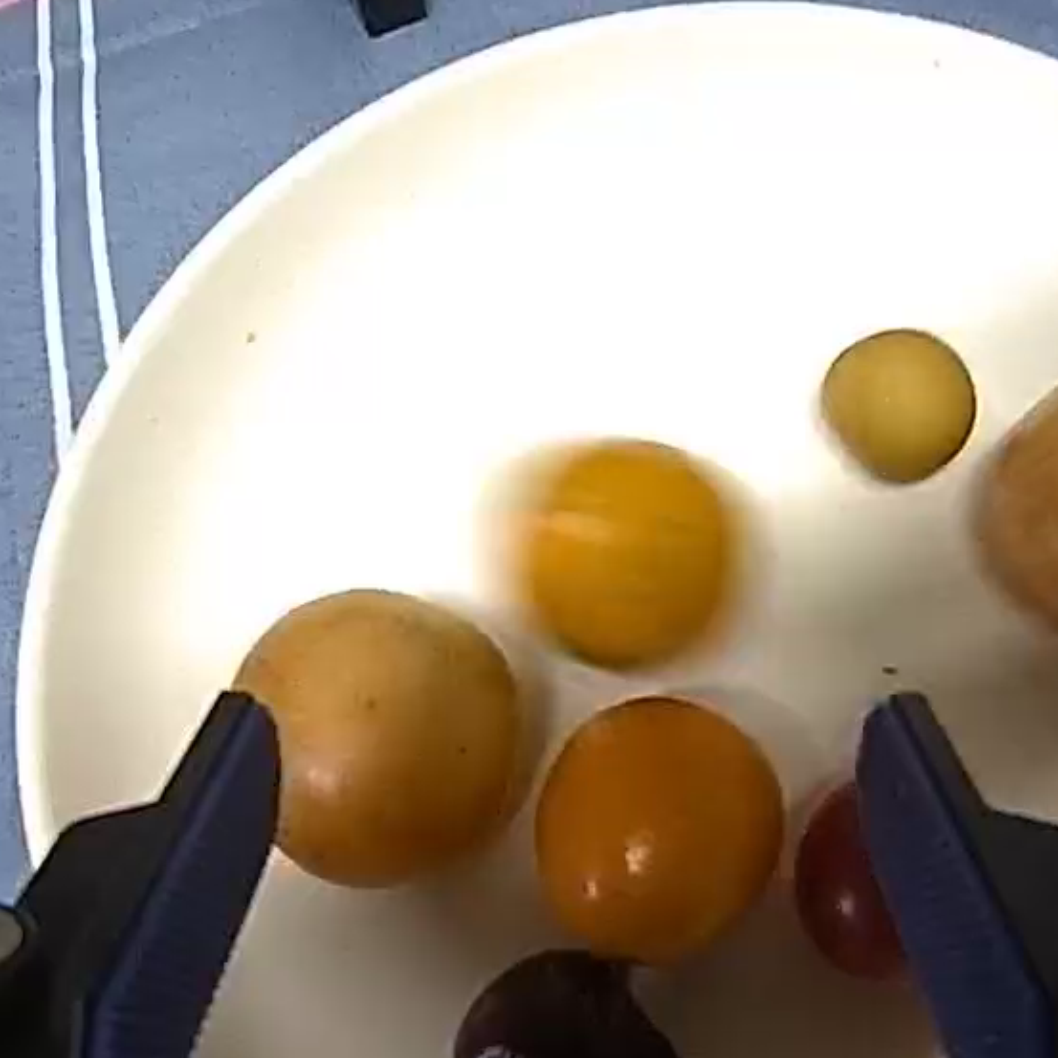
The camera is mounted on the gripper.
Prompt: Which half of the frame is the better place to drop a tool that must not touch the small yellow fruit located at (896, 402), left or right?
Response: left

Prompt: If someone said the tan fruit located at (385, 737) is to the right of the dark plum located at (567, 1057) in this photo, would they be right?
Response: no

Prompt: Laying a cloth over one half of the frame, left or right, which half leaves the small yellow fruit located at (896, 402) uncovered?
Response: left

